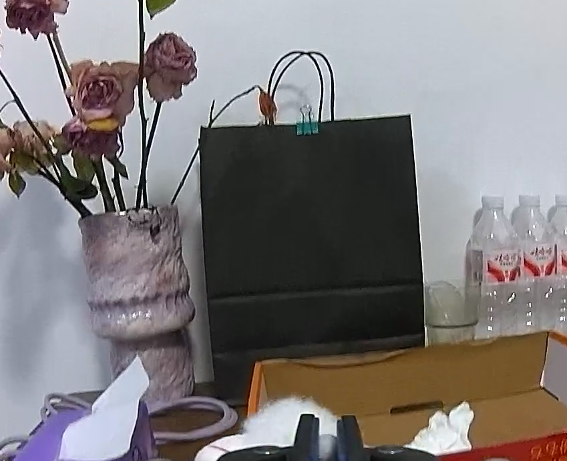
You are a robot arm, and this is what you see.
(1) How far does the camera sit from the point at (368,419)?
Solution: 479 mm
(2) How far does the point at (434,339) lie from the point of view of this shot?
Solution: 636 mm
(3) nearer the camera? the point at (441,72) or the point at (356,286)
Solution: The point at (356,286)
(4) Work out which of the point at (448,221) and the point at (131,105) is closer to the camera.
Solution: The point at (131,105)
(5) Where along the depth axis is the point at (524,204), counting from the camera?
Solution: 662 mm
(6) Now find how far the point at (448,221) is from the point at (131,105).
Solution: 454 mm
